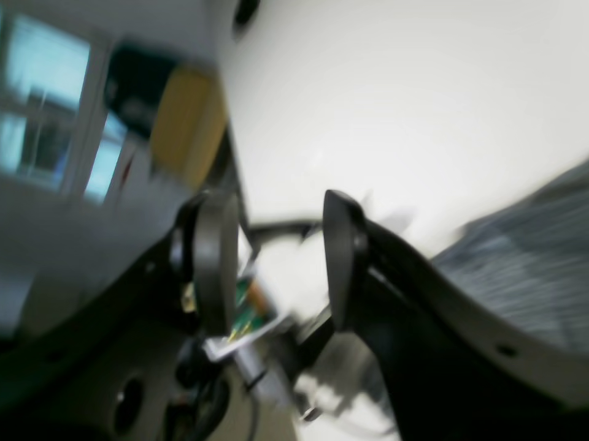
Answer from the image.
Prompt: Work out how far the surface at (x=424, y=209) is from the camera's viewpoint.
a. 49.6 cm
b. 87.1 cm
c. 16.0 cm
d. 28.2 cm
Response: d. 28.2 cm

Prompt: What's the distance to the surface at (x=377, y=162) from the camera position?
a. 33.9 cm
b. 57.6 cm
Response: a. 33.9 cm

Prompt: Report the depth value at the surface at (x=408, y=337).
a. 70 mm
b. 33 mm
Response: a. 70 mm

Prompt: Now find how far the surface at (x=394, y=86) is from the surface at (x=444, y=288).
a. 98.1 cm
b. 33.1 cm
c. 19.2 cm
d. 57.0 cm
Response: b. 33.1 cm

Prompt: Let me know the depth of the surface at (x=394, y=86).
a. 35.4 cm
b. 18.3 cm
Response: a. 35.4 cm

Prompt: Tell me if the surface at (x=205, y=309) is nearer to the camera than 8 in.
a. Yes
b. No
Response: a. Yes

